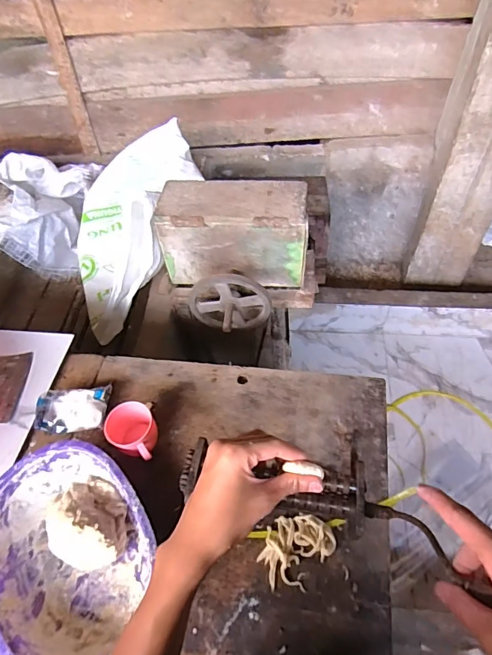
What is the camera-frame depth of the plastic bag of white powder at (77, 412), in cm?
76.0
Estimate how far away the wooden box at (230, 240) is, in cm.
108.8
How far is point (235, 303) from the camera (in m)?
1.006
